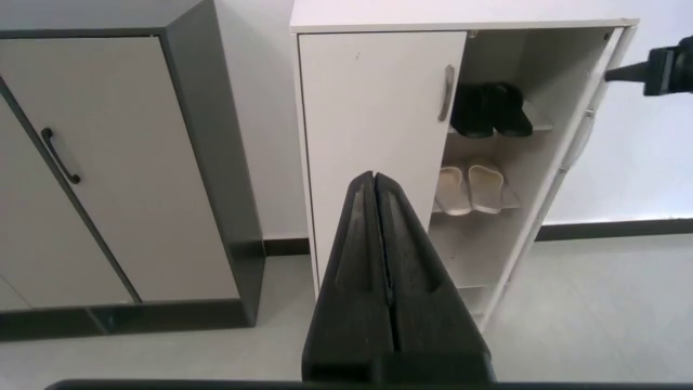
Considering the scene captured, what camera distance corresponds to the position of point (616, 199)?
1.192 m

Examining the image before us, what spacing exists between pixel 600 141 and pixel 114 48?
3.903 ft

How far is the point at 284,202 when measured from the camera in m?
1.066

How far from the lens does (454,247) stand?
102.0 cm

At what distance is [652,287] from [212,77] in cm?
136.1

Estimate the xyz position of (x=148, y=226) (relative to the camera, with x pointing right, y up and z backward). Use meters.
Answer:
(-0.396, -0.056, -0.732)

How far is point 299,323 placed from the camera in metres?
1.030

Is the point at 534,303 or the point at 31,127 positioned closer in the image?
the point at 31,127

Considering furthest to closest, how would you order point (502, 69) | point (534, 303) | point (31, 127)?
point (534, 303), point (502, 69), point (31, 127)

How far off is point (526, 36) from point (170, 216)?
84.4cm

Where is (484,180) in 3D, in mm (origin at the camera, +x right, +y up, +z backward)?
(352, 48, -891)

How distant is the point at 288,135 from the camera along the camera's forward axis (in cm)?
92.5

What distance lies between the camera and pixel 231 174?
2.679ft

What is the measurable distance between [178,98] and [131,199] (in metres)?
0.252

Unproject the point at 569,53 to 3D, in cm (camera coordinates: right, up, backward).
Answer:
(40.6, 26.2, -63.8)

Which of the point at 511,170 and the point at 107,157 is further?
the point at 511,170

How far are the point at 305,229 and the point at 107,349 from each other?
63.2cm

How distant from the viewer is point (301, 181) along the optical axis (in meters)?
1.023

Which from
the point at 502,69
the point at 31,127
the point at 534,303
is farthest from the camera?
the point at 534,303

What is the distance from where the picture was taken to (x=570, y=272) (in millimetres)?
1123

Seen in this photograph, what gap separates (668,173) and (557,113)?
776mm

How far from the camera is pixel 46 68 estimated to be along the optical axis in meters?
0.525

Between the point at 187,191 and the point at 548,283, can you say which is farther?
the point at 548,283
